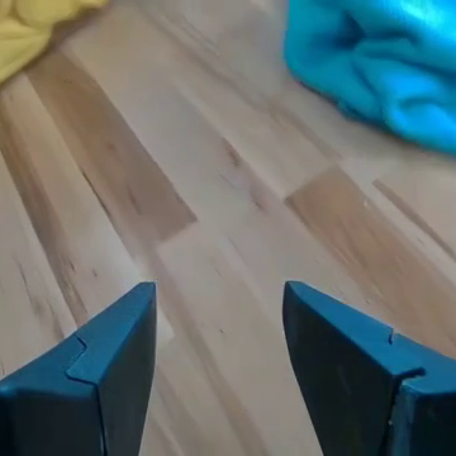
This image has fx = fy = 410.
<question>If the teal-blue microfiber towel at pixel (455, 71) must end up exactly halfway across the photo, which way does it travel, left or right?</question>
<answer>Left.</answer>
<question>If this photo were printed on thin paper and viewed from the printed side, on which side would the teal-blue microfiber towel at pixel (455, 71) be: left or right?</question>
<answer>Right.</answer>
